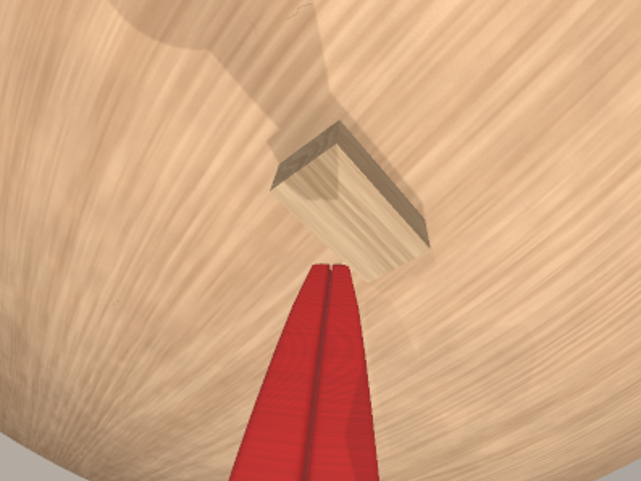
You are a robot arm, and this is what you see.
**Question:** Estimate the distance between the camera and the block at (351,204). Report lengths in mm.
**Answer:** about 163 mm

**Question:** What is the distance between the block at (351,204) and point (572,52), measured point to point in mm?
**Answer:** about 112 mm

**Question:** Okay, point (272,309) versus point (183,41): which one's closer to the camera?
**Answer:** point (183,41)

**Question:** From where this photo was taken, how far away is point (294,160) in mm?
**Answer:** about 166 mm

**Question:** How far does point (183,41) sit from point (294,160) in mm?
**Answer:** about 68 mm

**Question:** Let me check the distance from point (272,4) to point (272,309). Report lengths in mm.
**Answer:** about 169 mm

